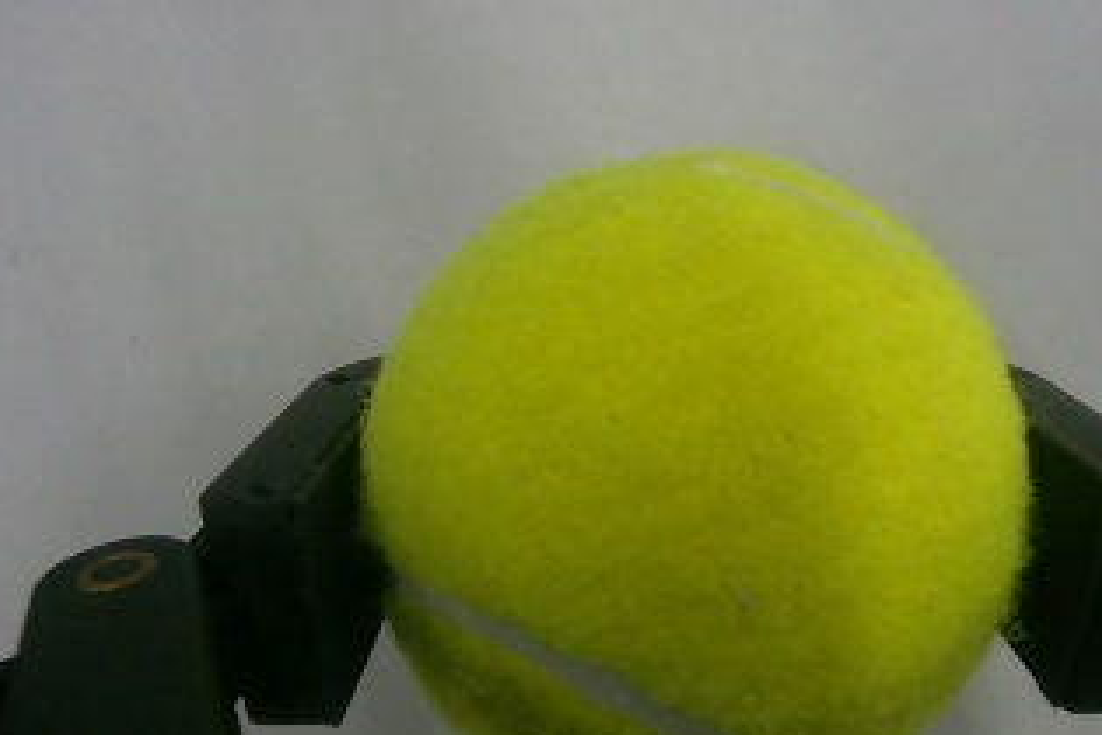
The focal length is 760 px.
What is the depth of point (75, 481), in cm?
13.1
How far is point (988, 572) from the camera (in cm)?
7.1
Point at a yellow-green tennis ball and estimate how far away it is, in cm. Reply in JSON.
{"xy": [694, 463], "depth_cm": 6.5}
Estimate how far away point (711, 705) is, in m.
0.064
